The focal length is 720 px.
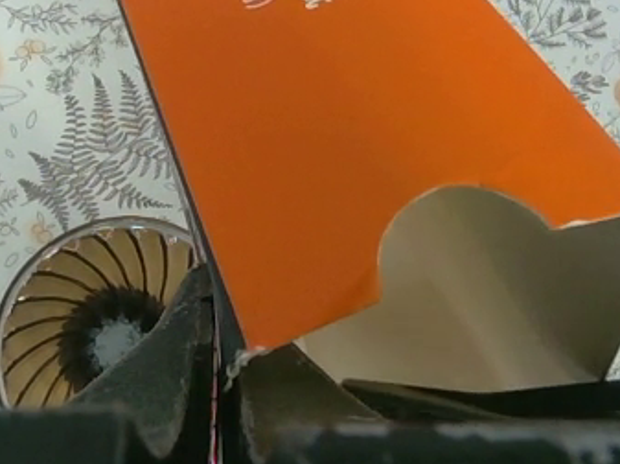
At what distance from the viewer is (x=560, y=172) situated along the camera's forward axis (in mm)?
95

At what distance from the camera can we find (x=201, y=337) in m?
0.105

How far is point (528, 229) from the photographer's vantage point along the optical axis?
0.318 ft

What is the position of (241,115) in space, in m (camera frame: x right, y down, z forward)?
(-0.010, -0.017, 0.105)

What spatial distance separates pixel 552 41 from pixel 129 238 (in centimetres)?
41.2

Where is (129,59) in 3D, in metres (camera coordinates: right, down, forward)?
(-0.121, -0.116, 0.469)

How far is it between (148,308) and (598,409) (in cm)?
24.6

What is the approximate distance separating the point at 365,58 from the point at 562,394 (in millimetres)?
80

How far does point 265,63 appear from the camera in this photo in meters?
0.110

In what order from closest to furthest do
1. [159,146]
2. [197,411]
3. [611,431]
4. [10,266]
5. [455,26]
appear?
[611,431]
[197,411]
[455,26]
[10,266]
[159,146]

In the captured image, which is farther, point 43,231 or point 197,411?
point 43,231

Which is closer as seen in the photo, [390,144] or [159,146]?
[390,144]

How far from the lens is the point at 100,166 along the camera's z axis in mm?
455

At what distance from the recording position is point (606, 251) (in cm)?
9.9

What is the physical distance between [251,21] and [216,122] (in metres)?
0.022

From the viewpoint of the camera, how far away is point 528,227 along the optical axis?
0.097 meters

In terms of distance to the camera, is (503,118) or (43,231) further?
(43,231)

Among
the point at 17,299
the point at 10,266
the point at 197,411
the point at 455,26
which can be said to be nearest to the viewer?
the point at 197,411

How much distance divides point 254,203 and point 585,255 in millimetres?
44

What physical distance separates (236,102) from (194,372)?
4.0cm

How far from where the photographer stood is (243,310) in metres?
0.087

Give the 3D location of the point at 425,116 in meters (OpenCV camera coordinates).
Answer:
(0.016, -0.016, 0.101)

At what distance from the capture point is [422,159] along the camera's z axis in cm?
9.7
